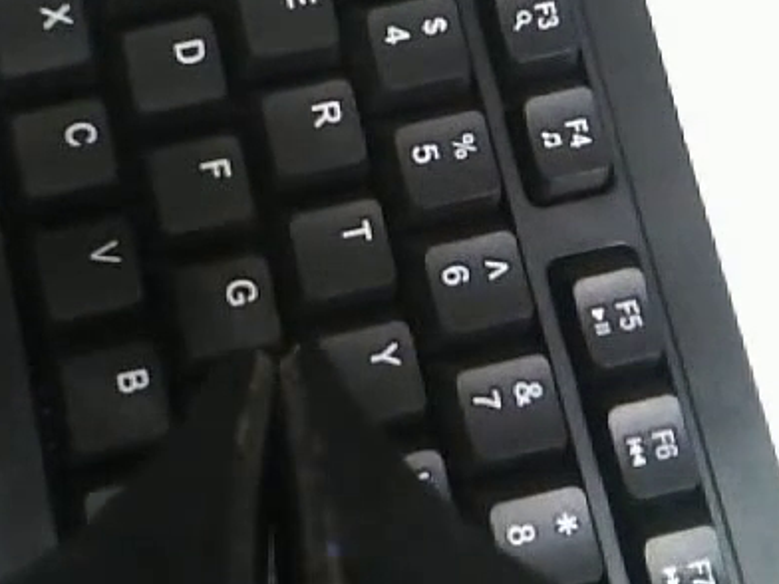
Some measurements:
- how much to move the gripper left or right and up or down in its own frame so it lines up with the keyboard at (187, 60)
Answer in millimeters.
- Left 13 mm, then up 41 mm
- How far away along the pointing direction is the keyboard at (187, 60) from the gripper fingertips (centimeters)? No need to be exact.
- 5 cm
